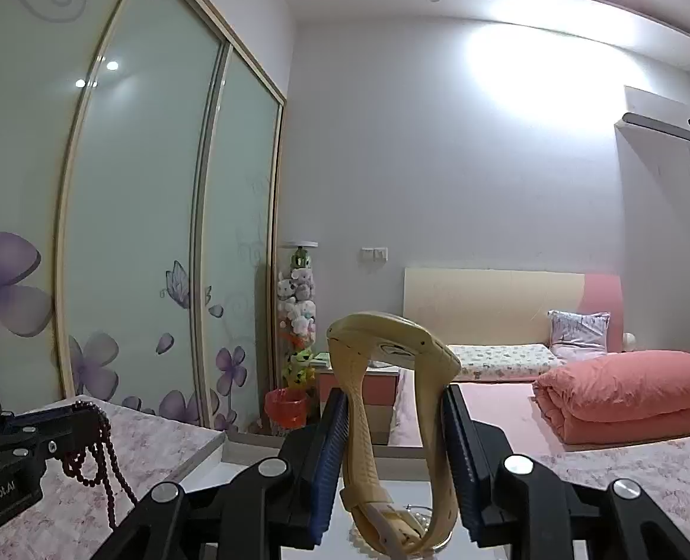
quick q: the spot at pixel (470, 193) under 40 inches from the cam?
no

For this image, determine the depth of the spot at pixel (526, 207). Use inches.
84 inches

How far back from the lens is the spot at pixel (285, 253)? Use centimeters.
236 centimeters

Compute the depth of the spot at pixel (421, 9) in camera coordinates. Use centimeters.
221 centimeters

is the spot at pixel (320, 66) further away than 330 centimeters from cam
no

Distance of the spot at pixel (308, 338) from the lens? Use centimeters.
222 centimeters

